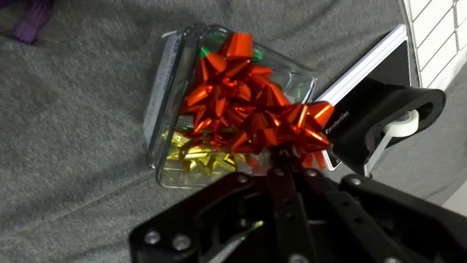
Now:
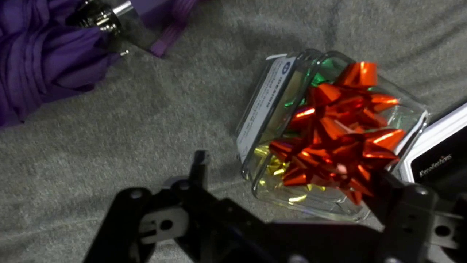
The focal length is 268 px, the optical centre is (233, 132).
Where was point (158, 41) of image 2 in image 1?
[24, 25]
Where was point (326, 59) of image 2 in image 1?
[212, 33]
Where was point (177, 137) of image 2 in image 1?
[76, 133]
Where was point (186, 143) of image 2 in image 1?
[89, 138]
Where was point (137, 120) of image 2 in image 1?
[19, 122]
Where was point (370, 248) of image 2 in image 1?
on the gripper
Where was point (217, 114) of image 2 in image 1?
[119, 102]
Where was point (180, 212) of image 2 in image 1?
on the gripper
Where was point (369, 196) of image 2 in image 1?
on the gripper
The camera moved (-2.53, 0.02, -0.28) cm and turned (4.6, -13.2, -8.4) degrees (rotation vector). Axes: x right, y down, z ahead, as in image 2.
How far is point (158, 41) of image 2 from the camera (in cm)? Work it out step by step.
In image 1: (24, 25)
Lens distortion: small
With the camera's turn undone = (24, 25) rotated by (-4.6, 13.2, 8.4) degrees = (126, 40)
Shift in x = 126 - 158 = -32 px
Pixels from centre = 126 - 233 = -107 px
Depth = (focal length * move right - pixels from centre * move ahead) / shift = (268 * (-2.53) - (-107) * (-0.28)) / (-32) = (-678.04 - 29.96) / (-32) = -708 / (-32) = 22.1 cm
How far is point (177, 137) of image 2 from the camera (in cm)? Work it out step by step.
In image 1: (76, 133)
Lens distortion: small
With the camera's turn undone = (76, 133) rotated by (-4.6, 13.2, 8.4) degrees = (150, 137)
Shift in x = 150 - 177 = -27 px
Pixels from centre = 150 - 233 = -83 px
Depth = (focal length * move right - pixels from centre * move ahead) / shift = (268 * (-2.53) - (-83) * (-0.28)) / (-27) = (-678.04 - 23.24) / (-27) = -701.28 / (-27) = 26.0 cm
